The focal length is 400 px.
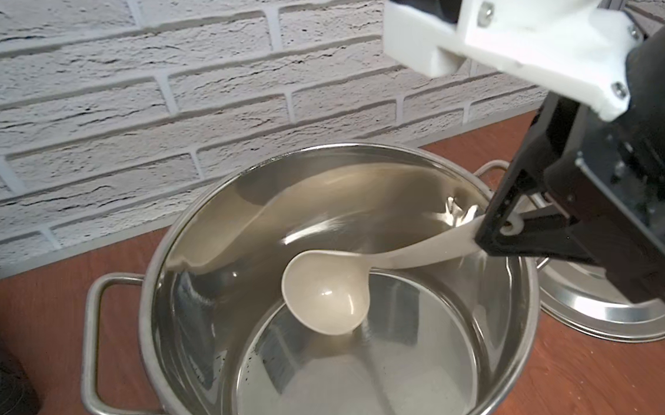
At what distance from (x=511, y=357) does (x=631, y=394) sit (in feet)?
0.783

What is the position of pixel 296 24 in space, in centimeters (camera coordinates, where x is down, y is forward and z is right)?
(-20.0, 50.5, -3.6)

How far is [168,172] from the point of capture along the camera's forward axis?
0.559 meters

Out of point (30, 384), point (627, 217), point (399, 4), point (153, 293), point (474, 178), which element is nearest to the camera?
point (627, 217)

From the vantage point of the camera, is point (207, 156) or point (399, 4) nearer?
point (399, 4)

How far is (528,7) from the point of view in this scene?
0.135 m

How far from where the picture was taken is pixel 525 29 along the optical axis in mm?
136

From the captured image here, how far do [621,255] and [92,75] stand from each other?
1.672 feet

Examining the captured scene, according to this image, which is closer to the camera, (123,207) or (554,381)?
(554,381)

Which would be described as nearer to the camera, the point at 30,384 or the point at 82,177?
the point at 30,384

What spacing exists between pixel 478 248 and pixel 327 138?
40.4 centimetres

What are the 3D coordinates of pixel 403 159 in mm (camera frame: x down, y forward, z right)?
(-40, 356, 66)

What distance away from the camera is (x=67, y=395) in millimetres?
415

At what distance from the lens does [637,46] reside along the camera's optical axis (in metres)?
0.133

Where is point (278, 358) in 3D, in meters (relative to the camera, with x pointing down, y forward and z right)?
(0.140, 0.398, -0.050)

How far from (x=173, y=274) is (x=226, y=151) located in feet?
0.947

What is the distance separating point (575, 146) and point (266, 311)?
1.167 feet

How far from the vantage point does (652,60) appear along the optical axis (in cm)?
11.8

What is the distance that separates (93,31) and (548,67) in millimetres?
457

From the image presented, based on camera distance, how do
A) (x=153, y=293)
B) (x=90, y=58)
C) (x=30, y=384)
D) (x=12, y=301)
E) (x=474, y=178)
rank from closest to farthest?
1. (x=153, y=293)
2. (x=474, y=178)
3. (x=30, y=384)
4. (x=90, y=58)
5. (x=12, y=301)

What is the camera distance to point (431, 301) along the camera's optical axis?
0.420m

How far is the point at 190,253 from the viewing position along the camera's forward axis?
32.3cm

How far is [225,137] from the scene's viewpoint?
0.557 m
